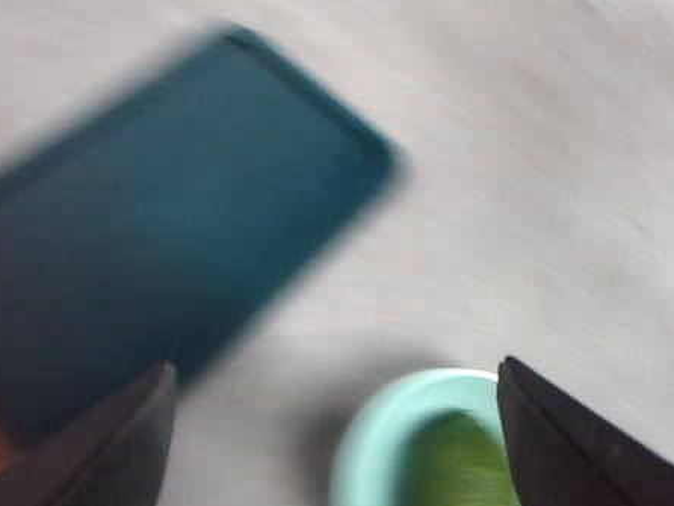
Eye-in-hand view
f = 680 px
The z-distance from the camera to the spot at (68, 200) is 39.3 centimetres.
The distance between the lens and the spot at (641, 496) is 7.9 centimetres.
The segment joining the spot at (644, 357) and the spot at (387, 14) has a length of 29.1 centimetres.
